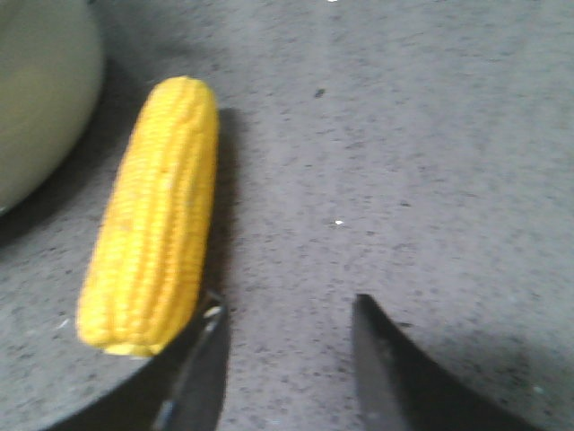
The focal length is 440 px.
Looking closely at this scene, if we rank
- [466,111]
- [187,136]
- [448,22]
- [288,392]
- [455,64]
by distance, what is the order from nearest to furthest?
[288,392] < [187,136] < [466,111] < [455,64] < [448,22]

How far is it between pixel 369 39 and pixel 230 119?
11.8cm

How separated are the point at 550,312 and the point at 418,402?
0.545ft

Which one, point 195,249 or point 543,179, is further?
point 543,179

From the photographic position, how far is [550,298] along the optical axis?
0.216 m

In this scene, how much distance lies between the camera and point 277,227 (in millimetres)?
251

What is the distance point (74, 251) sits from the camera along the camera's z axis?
25.7 centimetres

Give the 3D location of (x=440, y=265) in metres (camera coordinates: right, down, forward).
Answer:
(0.079, 0.031, 0.230)

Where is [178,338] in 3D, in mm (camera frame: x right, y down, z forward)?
(-24, 28, 94)

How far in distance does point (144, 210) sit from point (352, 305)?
4.43 inches

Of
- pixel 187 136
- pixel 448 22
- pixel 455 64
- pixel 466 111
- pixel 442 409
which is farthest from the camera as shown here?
pixel 448 22

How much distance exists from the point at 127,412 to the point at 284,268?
0.171m

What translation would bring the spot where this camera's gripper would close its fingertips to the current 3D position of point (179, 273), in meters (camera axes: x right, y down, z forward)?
(-0.052, -0.001, 0.085)

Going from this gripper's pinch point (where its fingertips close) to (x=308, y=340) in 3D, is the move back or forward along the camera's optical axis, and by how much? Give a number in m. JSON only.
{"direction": "forward", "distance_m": 0.101}

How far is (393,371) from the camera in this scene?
0.307 feet

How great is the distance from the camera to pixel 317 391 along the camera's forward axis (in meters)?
0.207

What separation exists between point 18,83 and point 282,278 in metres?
0.168

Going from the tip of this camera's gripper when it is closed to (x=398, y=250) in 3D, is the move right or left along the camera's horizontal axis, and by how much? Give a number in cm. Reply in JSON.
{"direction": "right", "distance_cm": 5.8}

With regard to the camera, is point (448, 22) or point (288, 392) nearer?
point (288, 392)

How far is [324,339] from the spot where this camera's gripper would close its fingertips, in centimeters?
10.8

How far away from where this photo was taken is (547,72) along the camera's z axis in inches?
11.30

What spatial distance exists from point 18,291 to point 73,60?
13.6 cm

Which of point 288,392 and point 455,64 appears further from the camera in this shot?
point 455,64

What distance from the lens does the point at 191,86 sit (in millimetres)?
255

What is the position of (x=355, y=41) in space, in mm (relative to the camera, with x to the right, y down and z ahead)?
(47, -119, 320)

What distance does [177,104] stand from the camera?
0.241 meters

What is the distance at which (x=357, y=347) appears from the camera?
0.391 ft
